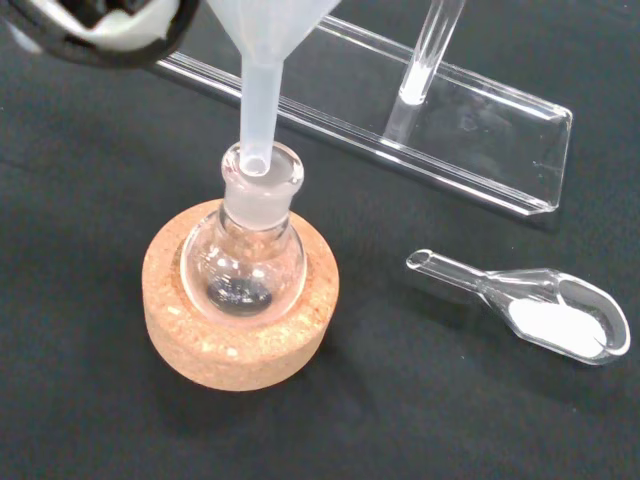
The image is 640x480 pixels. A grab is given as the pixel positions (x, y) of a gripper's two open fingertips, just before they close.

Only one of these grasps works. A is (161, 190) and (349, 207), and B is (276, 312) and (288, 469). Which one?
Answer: A

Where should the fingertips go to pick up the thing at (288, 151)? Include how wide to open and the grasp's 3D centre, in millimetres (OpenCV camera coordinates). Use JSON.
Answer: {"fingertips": [[184, 182], [327, 209]], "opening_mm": 48, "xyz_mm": [-22, -15, 203]}

